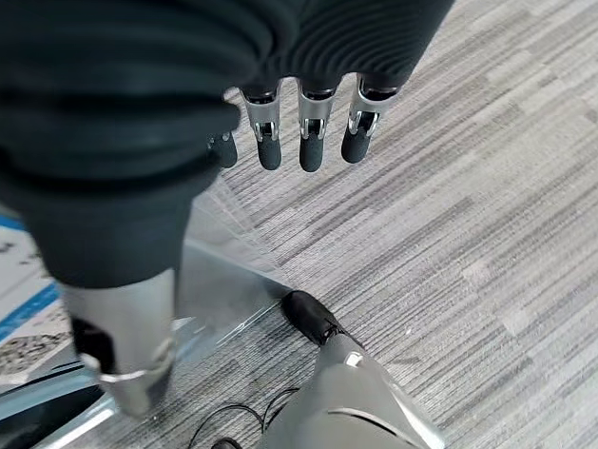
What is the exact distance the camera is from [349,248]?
60.4 centimetres

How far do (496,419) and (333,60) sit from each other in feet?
2.22

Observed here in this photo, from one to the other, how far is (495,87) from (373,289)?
512 mm

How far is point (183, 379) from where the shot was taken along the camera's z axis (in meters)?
0.55

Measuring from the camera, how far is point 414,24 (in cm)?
7.9

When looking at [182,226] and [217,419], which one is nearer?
[182,226]

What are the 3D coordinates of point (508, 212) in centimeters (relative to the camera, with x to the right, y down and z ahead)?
(40.7, -2.2, 61.5)

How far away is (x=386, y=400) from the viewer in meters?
0.24

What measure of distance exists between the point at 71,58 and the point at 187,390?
0.64 meters

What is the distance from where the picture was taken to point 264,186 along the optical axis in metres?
0.64

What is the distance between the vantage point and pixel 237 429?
0.53 metres

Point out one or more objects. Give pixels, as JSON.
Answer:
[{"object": "striped floor", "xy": [488, 187]}]

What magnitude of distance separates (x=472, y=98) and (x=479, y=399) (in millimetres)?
595

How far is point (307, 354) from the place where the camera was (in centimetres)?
55.8

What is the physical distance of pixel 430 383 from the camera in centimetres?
54.1

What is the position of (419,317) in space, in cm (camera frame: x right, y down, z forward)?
(22.5, 17.4, 57.0)

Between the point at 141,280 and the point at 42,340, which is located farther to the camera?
the point at 42,340

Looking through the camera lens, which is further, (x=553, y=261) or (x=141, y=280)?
(x=553, y=261)
